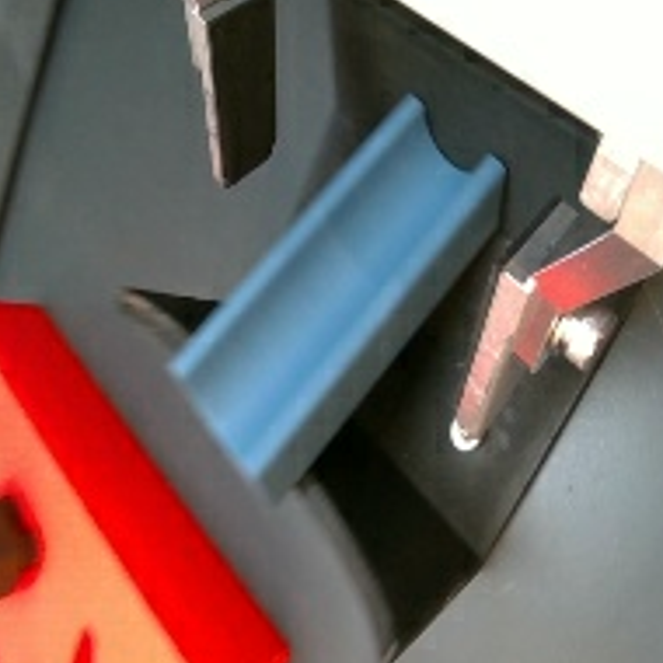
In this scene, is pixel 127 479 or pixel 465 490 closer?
pixel 465 490

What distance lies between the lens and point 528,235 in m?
0.114

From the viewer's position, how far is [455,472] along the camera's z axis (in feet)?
0.612

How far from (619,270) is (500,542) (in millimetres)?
107

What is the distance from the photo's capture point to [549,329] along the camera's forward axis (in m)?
0.114

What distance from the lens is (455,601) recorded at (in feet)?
0.630

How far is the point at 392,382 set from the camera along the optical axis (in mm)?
200

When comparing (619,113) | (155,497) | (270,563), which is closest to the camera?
(619,113)

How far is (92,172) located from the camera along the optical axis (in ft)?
1.015

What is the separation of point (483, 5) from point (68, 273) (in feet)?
0.989

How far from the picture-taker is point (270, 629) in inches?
9.01

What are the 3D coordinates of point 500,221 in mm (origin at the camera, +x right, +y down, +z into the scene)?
(54, -26, 180)

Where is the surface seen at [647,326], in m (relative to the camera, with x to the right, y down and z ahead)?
(0.094, -0.001, 0.166)

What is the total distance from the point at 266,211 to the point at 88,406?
4.98 inches

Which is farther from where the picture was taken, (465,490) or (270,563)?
(270,563)

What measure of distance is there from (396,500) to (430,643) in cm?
5.1

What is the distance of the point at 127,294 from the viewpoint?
7.03 inches

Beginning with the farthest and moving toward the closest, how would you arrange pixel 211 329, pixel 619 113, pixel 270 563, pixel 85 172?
1. pixel 85 172
2. pixel 270 563
3. pixel 211 329
4. pixel 619 113

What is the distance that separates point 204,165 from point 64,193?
4.51 inches

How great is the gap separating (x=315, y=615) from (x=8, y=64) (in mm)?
299

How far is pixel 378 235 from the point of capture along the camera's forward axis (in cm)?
17.4

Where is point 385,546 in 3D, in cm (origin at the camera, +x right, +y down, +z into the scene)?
(1.5, 4.6, 15.3)
